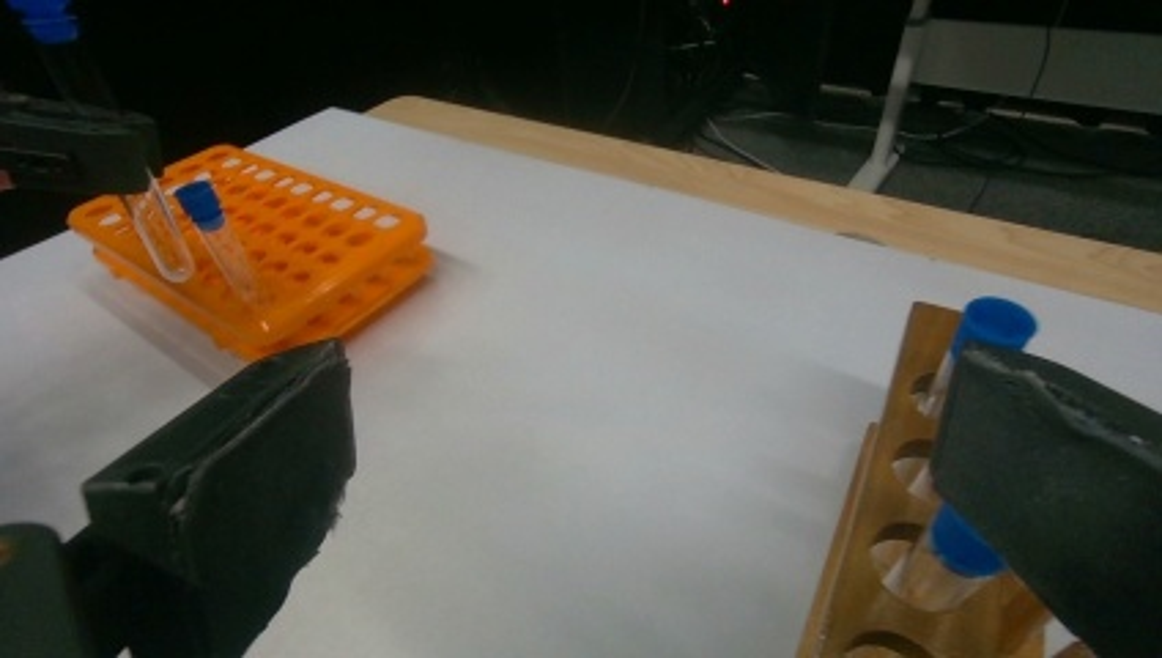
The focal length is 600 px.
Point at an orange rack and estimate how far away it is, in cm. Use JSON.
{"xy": [332, 239], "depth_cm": 35.2}
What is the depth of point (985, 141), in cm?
167.0
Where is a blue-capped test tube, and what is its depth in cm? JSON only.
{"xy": [195, 196], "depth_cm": 26.4}
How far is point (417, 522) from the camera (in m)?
0.261
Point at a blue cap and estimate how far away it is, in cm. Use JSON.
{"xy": [998, 322], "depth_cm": 14.8}
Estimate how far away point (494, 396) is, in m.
0.313
